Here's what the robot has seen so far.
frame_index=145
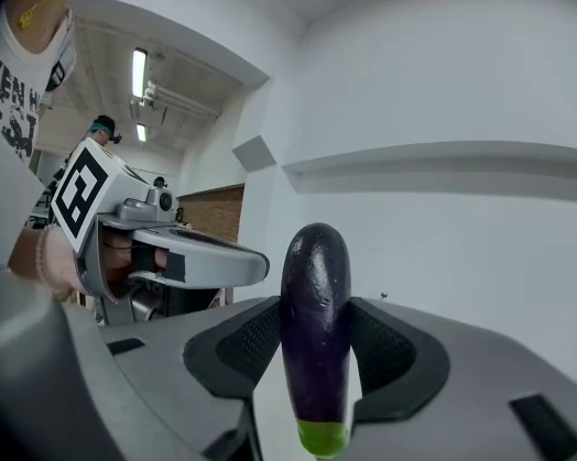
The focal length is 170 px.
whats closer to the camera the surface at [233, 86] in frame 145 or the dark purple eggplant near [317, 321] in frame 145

dark purple eggplant near [317, 321] in frame 145

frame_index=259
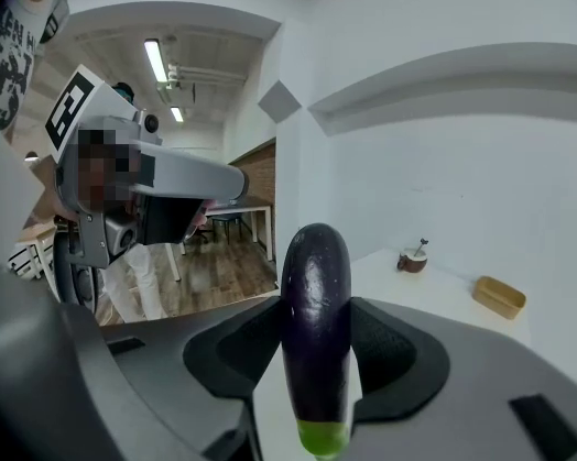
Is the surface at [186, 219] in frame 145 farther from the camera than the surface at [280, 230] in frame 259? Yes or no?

yes

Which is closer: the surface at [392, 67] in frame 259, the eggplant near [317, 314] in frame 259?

eggplant near [317, 314] in frame 259

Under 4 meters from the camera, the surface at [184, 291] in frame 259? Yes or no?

yes

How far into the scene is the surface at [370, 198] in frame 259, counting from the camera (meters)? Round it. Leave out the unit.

0.76

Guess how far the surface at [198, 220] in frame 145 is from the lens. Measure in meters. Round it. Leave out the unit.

3.25

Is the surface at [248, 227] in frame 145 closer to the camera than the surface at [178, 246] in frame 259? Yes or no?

yes

